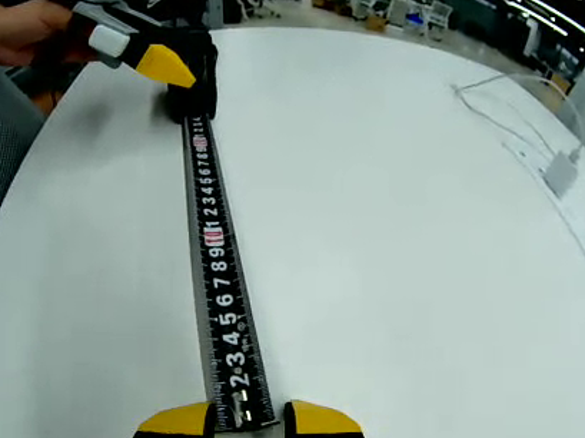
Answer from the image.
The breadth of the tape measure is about 1 inch.
